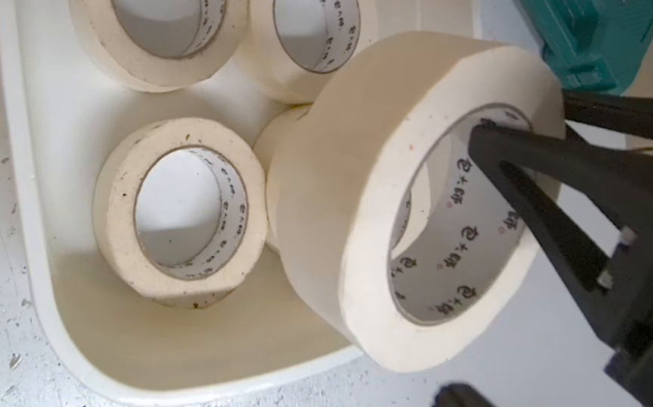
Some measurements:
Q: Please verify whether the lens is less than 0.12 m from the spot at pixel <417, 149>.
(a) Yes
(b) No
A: b
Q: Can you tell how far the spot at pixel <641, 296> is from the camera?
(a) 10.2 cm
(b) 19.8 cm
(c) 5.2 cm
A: b
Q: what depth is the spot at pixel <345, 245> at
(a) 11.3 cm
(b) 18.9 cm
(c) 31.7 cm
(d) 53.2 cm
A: b
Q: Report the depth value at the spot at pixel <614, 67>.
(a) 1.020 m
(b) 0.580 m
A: b
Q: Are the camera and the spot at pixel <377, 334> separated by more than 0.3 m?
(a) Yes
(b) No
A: b
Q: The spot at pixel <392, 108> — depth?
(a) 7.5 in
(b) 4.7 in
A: a
